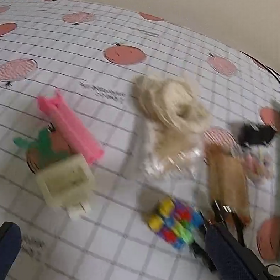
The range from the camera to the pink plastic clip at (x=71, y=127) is 230 mm.
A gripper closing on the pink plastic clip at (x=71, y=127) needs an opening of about 27 mm.
